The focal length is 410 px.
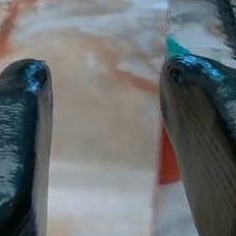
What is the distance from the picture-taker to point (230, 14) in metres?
0.270

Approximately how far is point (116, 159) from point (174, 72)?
0.136m

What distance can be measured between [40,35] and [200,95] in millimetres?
286

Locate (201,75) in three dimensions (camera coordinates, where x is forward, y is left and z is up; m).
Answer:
(0.080, -0.015, 0.008)

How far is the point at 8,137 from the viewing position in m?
0.062

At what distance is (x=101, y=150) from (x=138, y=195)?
3.8 cm

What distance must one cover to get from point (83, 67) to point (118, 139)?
83 mm

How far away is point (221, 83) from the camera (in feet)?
0.248

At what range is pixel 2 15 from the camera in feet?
1.207

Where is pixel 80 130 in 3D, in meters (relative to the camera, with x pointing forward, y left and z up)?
(0.242, 0.022, -0.007)

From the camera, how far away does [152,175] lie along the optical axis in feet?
0.697

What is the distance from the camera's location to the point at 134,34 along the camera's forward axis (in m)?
0.334

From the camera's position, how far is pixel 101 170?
21.6 cm

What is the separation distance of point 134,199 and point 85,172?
0.031 meters

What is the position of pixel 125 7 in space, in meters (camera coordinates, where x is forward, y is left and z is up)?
(0.374, -0.006, 0.099)

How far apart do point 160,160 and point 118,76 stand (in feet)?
0.270

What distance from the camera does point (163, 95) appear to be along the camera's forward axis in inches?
4.08

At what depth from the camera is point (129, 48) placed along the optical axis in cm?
31.7
